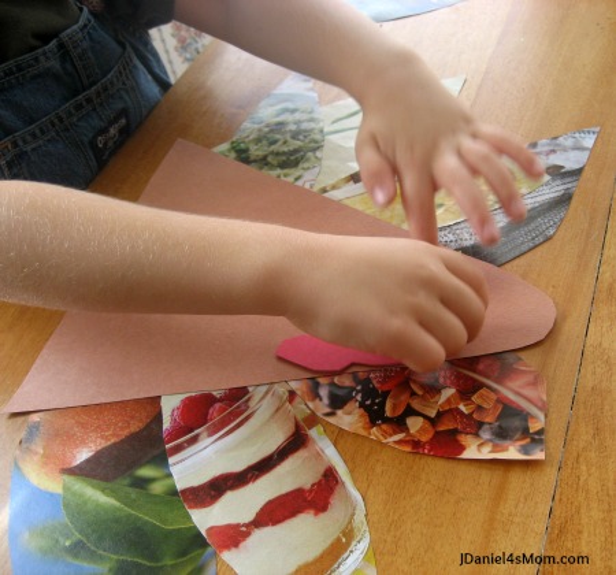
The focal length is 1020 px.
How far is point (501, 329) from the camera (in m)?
0.462
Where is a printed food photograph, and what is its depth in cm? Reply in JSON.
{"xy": [440, 407], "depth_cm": 44.4}
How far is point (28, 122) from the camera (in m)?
0.586
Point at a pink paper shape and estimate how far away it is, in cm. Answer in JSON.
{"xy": [326, 355], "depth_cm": 47.1}
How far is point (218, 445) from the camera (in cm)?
45.4
